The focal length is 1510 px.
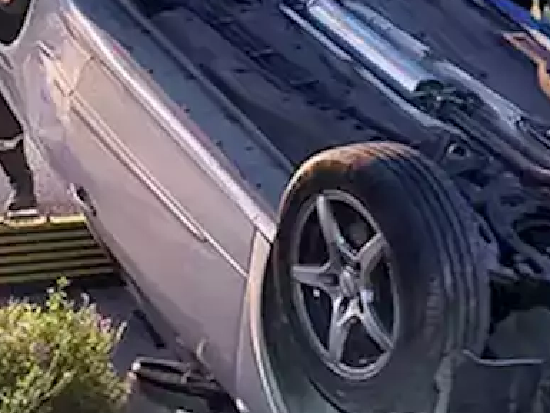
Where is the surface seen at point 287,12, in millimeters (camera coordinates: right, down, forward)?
(42, -633, 4881)

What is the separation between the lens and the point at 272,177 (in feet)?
12.9

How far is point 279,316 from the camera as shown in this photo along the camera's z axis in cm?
362

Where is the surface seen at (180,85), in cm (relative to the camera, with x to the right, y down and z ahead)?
(-28, -36, 444)

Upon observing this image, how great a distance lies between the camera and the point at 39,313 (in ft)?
14.4

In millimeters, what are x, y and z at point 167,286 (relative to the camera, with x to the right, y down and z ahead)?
(-304, 227, 4309)

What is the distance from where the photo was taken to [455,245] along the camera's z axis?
312cm

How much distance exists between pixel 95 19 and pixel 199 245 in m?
1.12

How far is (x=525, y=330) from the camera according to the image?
3336 millimetres

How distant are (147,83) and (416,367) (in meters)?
1.65

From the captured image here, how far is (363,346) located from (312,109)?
42.6 inches

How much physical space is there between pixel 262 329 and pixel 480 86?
1200mm

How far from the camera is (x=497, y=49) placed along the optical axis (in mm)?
4847

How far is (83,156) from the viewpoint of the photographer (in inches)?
190

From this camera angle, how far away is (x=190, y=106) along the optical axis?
14.2 feet

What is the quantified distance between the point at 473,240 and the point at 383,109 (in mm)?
1240

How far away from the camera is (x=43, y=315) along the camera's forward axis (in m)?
4.39

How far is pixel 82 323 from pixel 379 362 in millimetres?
1390
